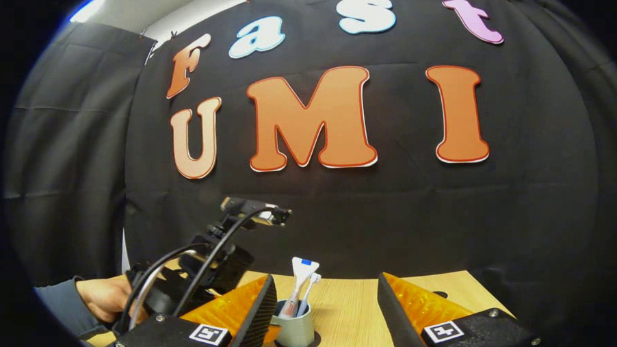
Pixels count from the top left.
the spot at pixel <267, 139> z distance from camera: 0.587 metres.
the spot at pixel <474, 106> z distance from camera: 0.405 metres.
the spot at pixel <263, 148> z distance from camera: 0.594 metres.
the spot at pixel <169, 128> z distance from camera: 0.737 metres.
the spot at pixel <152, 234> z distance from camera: 0.730 metres.
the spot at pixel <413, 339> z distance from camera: 0.056 metres.
